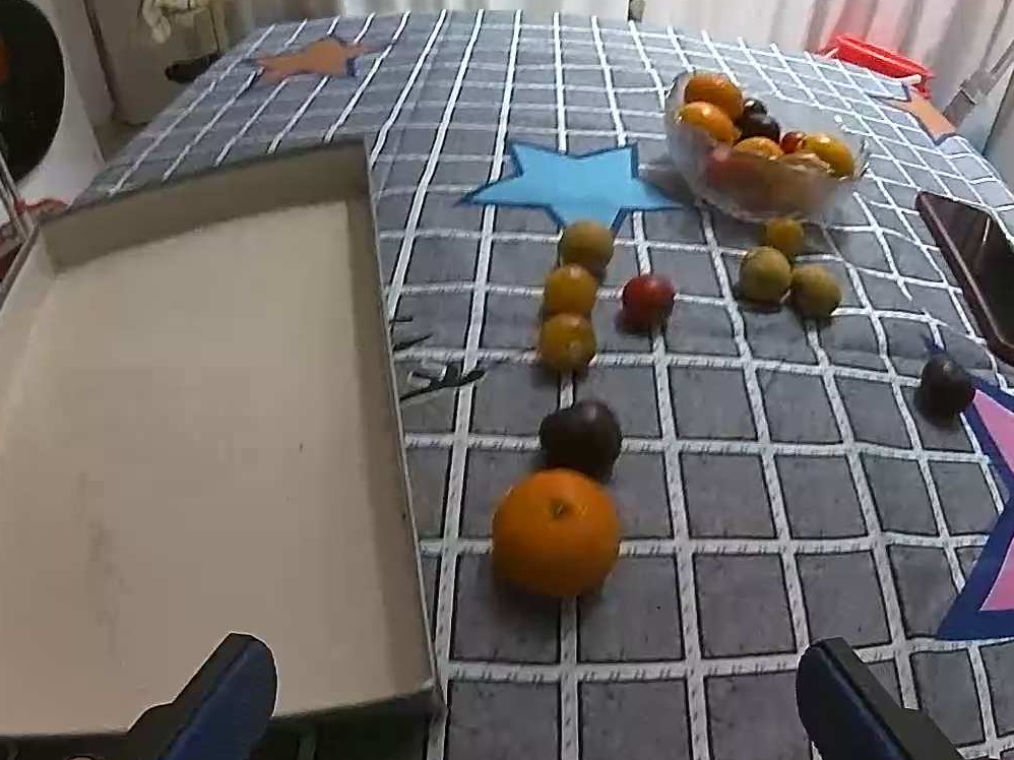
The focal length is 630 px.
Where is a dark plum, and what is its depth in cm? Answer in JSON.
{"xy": [581, 435], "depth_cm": 21.1}
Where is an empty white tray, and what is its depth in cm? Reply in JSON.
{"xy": [160, 427], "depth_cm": 22.3}
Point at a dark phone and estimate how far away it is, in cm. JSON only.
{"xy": [996, 278], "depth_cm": 30.9}
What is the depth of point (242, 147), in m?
0.363
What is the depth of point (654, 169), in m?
0.350
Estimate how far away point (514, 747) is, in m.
0.168
